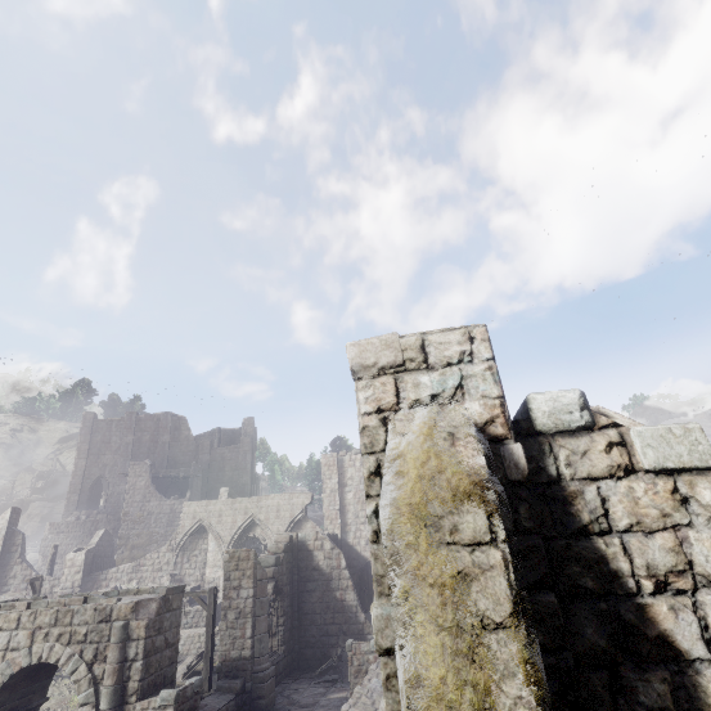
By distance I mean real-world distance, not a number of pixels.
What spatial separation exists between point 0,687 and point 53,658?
158 cm

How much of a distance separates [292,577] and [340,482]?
1174 centimetres

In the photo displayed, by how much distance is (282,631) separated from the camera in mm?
18971

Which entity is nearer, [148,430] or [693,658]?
[693,658]

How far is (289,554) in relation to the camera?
21.0 metres

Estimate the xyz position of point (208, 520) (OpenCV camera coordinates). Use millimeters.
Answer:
(-11315, 12939, 32384)

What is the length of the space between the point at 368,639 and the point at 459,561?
2108cm

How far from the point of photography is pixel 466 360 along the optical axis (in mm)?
3669

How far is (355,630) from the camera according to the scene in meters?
19.7

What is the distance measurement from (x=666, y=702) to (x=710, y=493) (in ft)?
4.87

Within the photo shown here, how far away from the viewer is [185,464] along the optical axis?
52.9 meters

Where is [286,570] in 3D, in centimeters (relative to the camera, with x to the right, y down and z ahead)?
(-335, 1062, 2026)

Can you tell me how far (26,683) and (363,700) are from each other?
411 inches

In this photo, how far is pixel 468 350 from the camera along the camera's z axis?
3703 mm

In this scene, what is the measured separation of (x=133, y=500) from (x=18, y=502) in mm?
38325

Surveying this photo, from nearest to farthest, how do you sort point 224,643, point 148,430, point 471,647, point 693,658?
point 471,647 → point 693,658 → point 224,643 → point 148,430

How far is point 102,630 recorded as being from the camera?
12.4 m

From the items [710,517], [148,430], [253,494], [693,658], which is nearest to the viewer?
[693,658]

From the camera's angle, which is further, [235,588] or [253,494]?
[253,494]

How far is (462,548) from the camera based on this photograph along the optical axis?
7.86 ft

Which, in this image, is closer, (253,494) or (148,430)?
(148,430)

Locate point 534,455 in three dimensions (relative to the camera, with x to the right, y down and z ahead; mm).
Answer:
(1544, 875, 3471)

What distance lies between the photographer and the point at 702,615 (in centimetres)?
280
